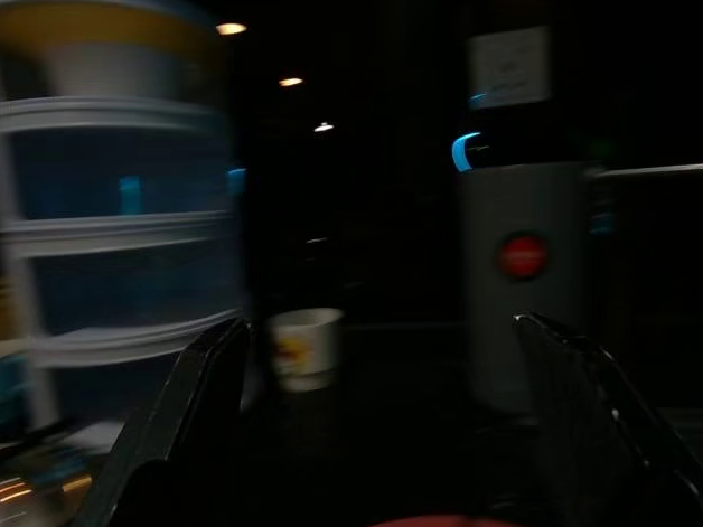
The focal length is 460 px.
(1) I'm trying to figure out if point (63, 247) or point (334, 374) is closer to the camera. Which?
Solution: point (63, 247)
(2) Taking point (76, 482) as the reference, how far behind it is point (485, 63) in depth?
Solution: 29.3 centimeters
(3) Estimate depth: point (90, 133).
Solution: 39.3 centimeters
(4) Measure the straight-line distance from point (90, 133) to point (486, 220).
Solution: 36.5 centimeters
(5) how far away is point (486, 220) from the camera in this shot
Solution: 43.3 centimeters
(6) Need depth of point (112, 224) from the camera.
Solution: 40.8 centimeters
